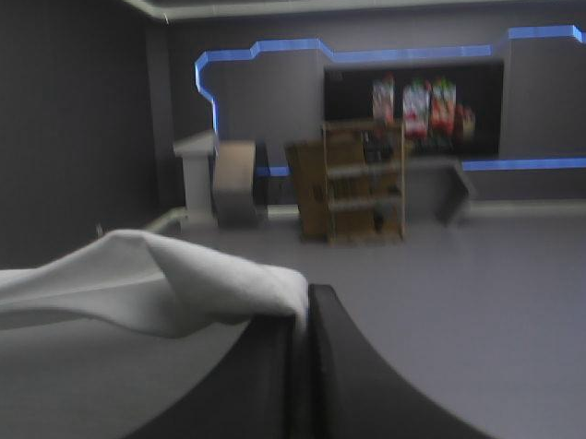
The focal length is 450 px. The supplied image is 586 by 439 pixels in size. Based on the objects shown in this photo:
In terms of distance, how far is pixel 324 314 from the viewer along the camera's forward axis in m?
0.10

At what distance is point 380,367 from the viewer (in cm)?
8.0

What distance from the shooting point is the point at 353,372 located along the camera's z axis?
7.9 cm

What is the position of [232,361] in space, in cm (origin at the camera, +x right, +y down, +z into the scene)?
(-1.1, 2.5, 8.2)

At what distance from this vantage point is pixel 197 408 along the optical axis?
0.07 m

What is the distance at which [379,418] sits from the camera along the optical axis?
0.215ft

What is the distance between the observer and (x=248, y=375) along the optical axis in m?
0.08

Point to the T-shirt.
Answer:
(156, 284)

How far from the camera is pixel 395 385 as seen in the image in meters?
0.08

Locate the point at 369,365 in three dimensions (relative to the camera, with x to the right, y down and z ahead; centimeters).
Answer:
(1.4, 2.6, 8.3)

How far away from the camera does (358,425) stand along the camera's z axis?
0.06m
